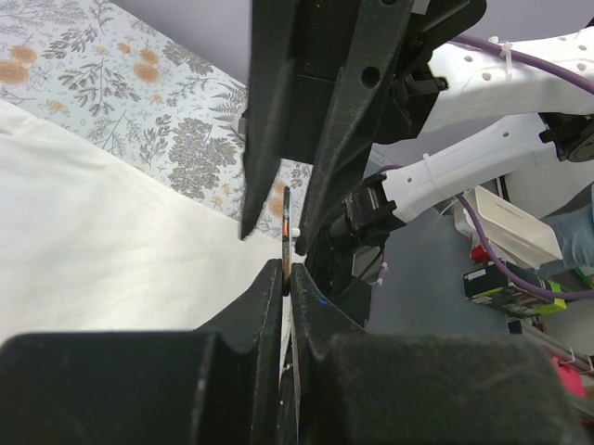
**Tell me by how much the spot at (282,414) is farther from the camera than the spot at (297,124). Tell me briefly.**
Close to 24.8 cm.

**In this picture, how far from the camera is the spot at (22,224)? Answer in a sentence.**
I'd say 38.8 cm.

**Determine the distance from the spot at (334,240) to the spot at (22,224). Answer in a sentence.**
It's about 41.0 cm.

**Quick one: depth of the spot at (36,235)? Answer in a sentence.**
The spot at (36,235) sits about 39.0 cm away.

